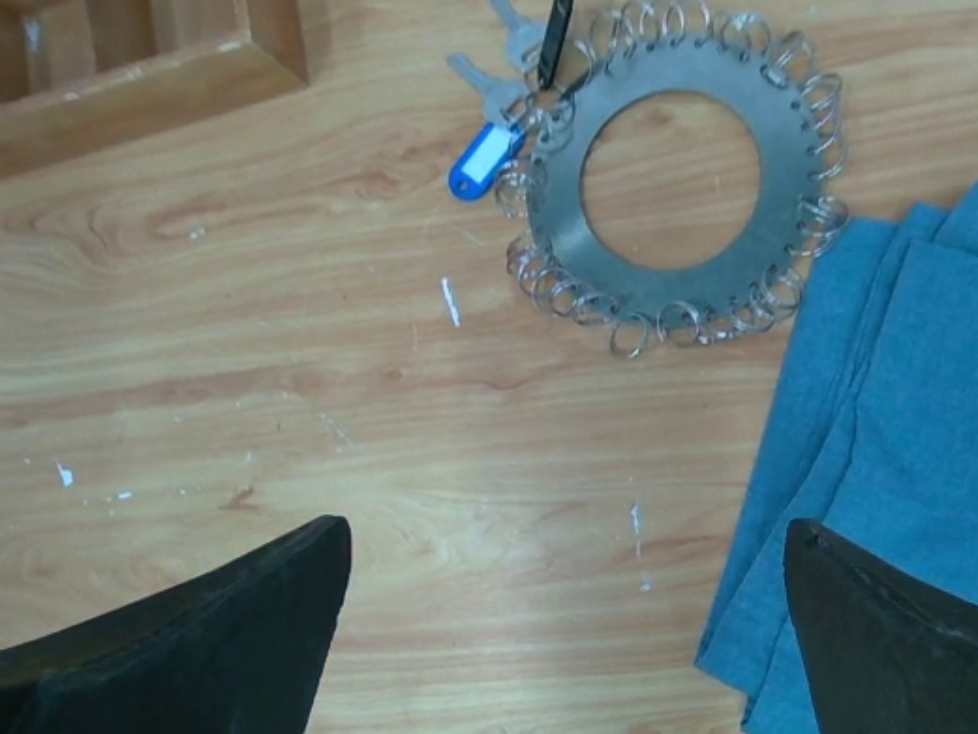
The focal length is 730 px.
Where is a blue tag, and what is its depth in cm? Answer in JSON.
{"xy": [473, 173], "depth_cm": 36.3}
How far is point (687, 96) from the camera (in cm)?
34.7
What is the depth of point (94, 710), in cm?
7.4
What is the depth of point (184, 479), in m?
0.400
